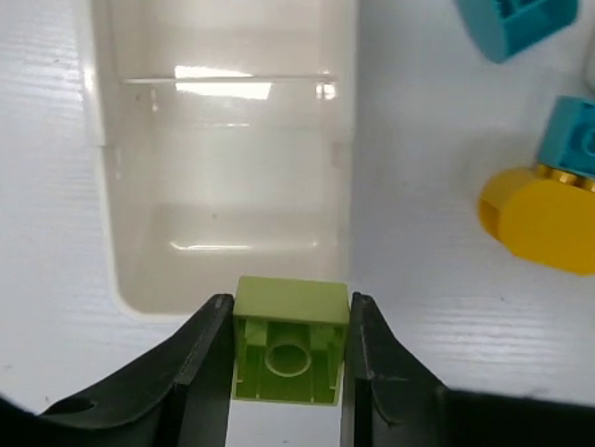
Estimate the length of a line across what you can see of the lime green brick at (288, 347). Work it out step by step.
Real size ≈ 3.4 cm
Edge pixels: (285, 402), (293, 281)
Size in pixels = √((293 - 285)² + (402 - 281)²) = 121 px
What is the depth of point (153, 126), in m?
0.25
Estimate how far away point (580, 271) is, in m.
0.24
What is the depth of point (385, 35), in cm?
24.1
